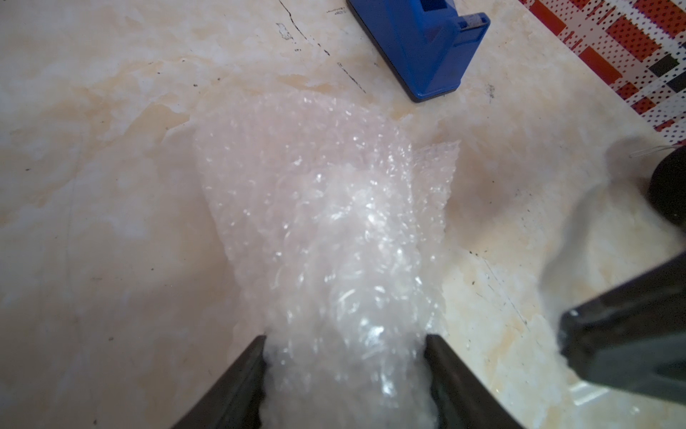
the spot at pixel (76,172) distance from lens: 15.3 centimetres
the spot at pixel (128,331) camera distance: 13.1 centimetres
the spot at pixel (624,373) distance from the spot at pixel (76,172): 27.3 centimetres
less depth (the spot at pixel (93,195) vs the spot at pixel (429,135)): The spot at pixel (93,195)
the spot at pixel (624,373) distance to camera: 6.8 centimetres
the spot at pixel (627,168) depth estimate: 28.9 centimetres
